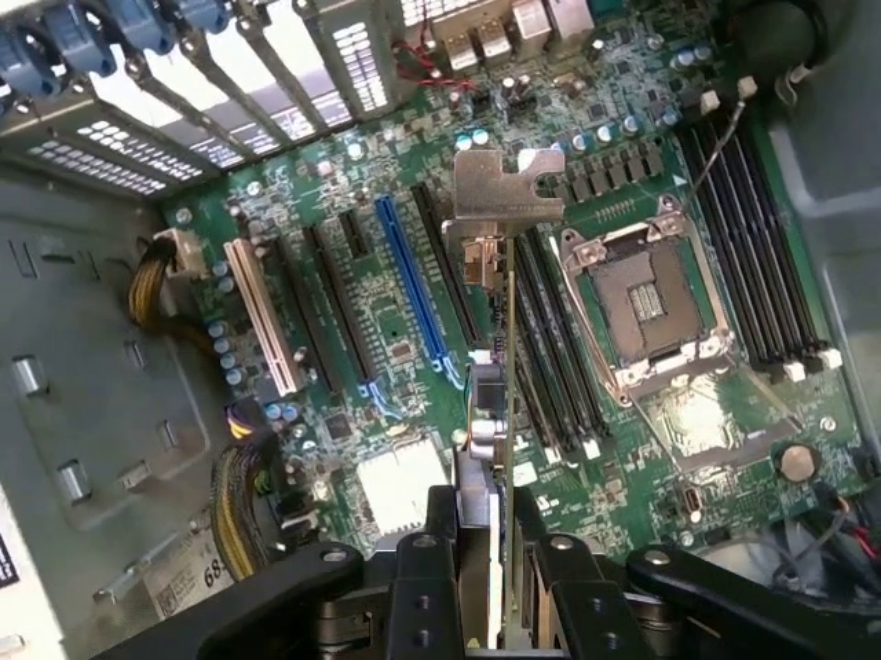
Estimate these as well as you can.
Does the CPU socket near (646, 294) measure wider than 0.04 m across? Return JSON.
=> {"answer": true}
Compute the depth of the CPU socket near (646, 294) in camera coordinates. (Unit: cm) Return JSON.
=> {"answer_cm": 29.3}
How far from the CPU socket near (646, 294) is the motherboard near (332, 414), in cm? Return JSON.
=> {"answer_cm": 18.4}
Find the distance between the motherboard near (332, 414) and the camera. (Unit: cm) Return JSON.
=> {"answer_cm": 30.0}
